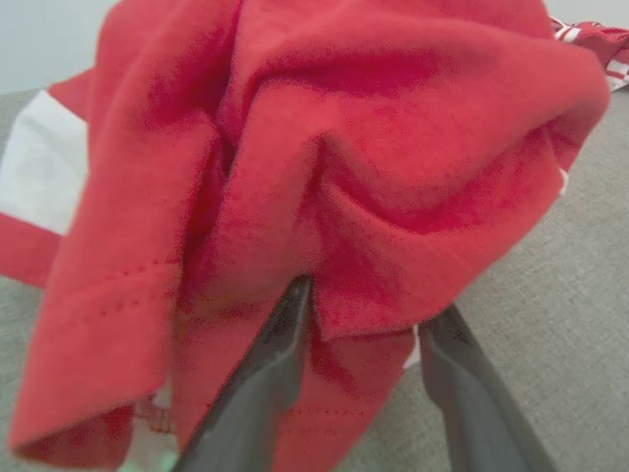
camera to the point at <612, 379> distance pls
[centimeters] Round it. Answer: Approximately 13 centimeters.
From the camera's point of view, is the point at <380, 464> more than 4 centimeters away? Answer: Yes
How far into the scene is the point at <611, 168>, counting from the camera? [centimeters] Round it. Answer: 23 centimeters from the camera.
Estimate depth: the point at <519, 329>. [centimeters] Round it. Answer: Close to 14 centimeters.
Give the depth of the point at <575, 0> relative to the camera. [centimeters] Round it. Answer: I'd say 71 centimeters.
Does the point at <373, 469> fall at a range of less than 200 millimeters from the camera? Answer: Yes
